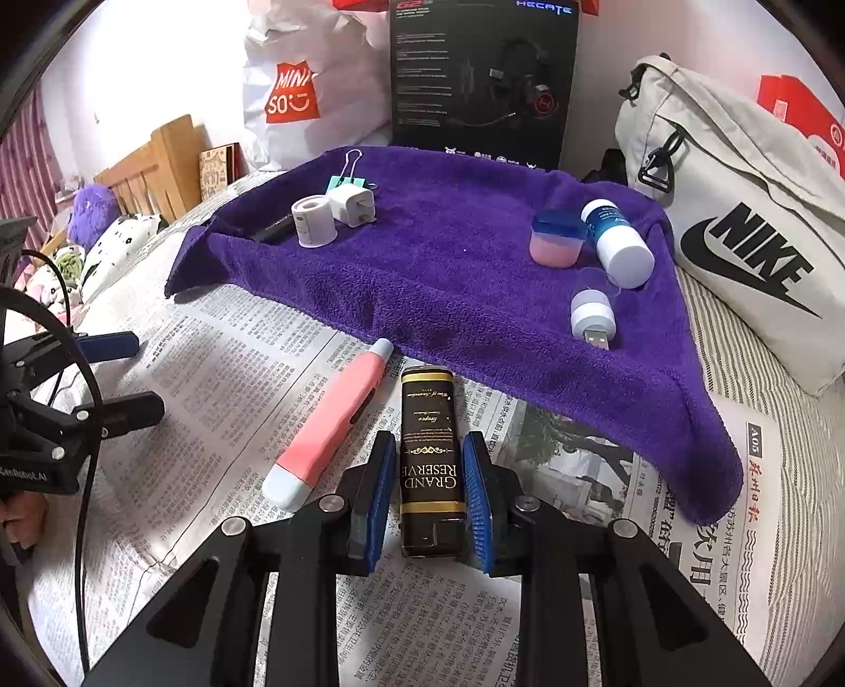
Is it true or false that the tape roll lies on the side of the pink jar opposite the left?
false
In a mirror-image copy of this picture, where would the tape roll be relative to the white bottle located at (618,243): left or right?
right
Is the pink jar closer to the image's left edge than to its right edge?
no
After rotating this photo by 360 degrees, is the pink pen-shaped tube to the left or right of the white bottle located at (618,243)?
left
